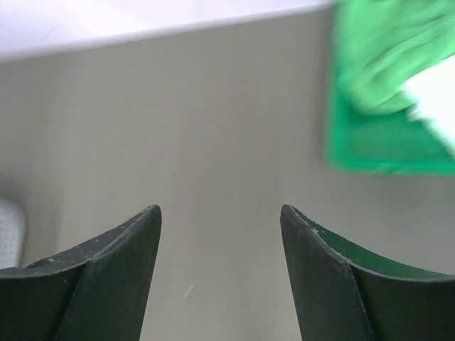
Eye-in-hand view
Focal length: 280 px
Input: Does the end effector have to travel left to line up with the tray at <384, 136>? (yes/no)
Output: No.
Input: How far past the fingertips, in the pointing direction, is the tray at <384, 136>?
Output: That'd be 164 millimetres.
